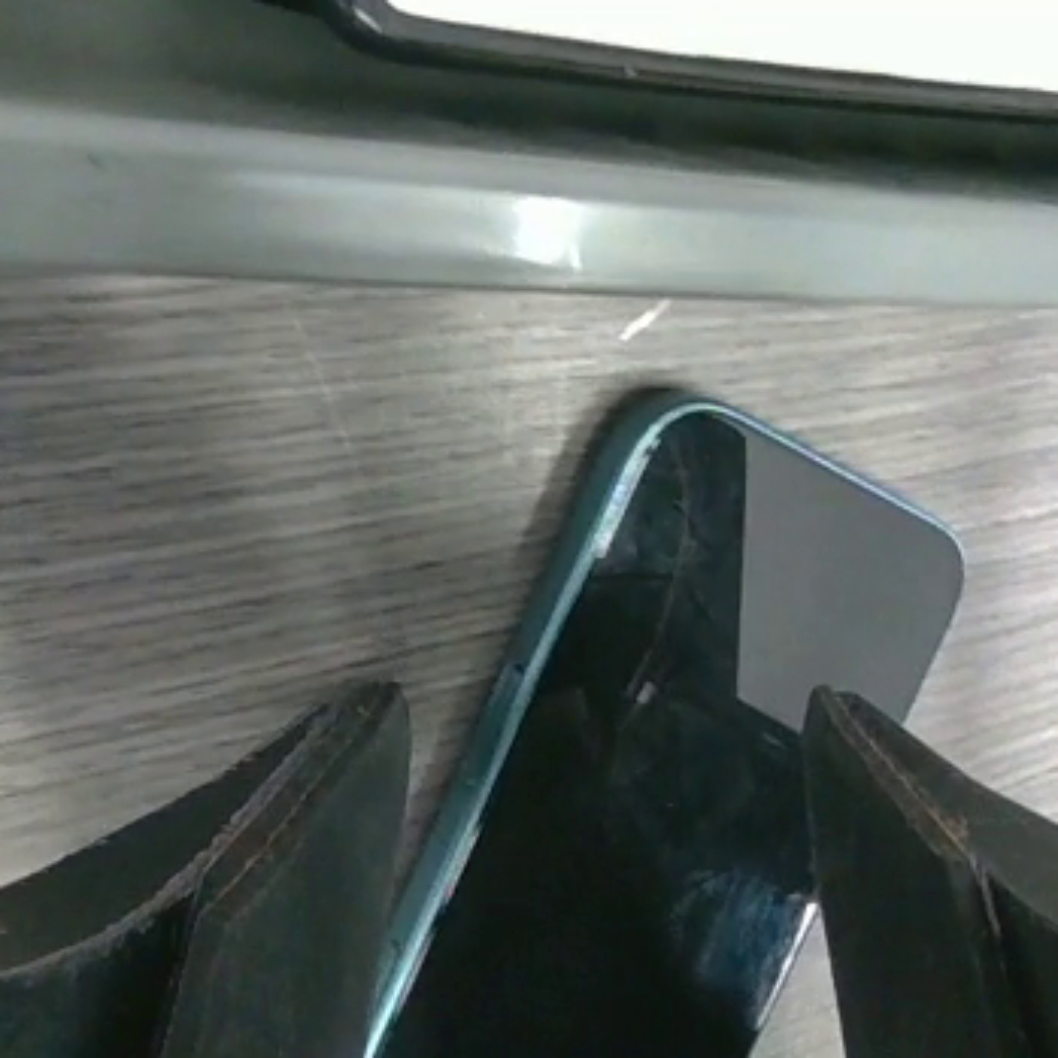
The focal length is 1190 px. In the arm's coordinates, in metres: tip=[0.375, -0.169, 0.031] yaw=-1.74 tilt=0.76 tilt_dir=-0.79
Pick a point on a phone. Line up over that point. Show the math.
Phone: at (671, 771)
Where the gripper would land: (555, 677)
Error right in the image ≈ 0.018 m
Error up in the image ≈ -0.018 m
Image right, in the arm's axes = (cos(yaw), sin(yaw)) = (cos(-1.74), sin(-1.74)) = (-0.168, -0.986)
Image up, in the arm's axes = (-sin(yaw), cos(yaw)) = (0.986, -0.168)
Move = error right × image right + error up × image up = 0.018 × (-0.168, -0.986) + (-0.018) × (0.986, -0.168) = (-0.021, -0.015) m
New position = tip + move = (0.375, -0.169) + (-0.021, -0.015) = (0.354, -0.184) m
Length of the move = √((-0.021)² + (-0.015)²) = 0.026 m
Already lined up (within 0.02 m)? 0.026 ≥ 0.02, so no
